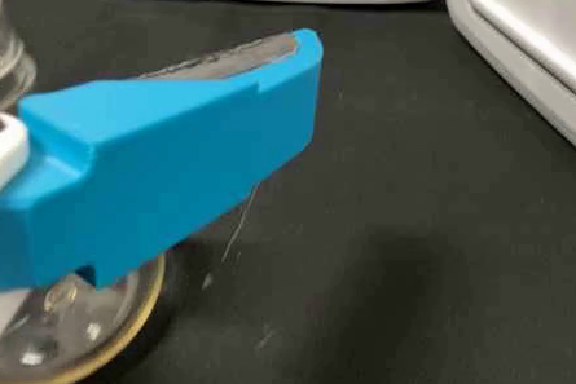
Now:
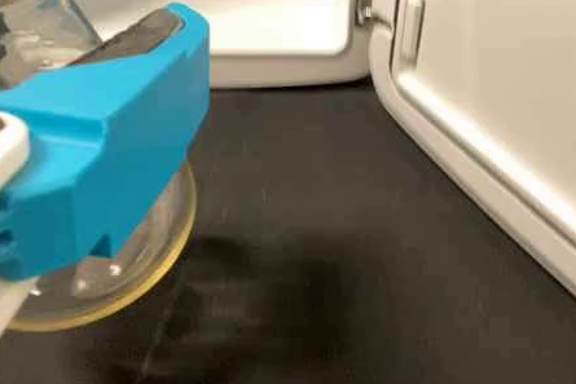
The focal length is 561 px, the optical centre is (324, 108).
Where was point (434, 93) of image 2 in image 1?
[511, 10]
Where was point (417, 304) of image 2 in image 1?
[486, 194]
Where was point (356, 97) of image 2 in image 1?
[430, 18]
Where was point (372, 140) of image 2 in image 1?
[444, 57]
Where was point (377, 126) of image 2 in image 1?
[449, 44]
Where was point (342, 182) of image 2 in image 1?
[415, 91]
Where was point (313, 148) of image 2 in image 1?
[387, 60]
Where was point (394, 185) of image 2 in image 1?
[465, 96]
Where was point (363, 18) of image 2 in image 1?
out of view
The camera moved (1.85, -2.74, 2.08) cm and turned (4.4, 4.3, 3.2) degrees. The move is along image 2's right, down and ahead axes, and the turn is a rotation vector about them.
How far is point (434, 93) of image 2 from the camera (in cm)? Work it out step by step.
Same point in image 1: (511, 10)
Lens distortion: small
With the camera's turn undone = (511, 10) rotated by (-4.4, -4.3, -3.2) degrees = (459, 47)
Parallax in y = 47 - 93 = -46 px
Pixels from centre = 47 - 108 = -61 px
Depth = (focal length * move down - pixels from centre * move ahead) / parallax = (561 * (-2.74) - (-61) * 2.08) / (-46) = (-1537.14 - (-126.88)) / (-46) = -1410.26 / (-46) = 30.7 cm
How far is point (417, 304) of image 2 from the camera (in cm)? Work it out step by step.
Same point in image 1: (486, 194)
Lens distortion: small
With the camera's turn undone = (486, 194) rotated by (-4.4, -4.3, -3.2) degrees = (449, 229)
Parallax in y = 229 - 304 = -75 px
Pixels from centre = 229 - 108 = 121 px
Depth = (focal length * move down - pixels from centre * move ahead) / parallax = (561 * (-2.74) - 121 * 2.08) / (-75) = (-1537.14 - 251.68) / (-75) = -1788.82 / (-75) = 23.9 cm
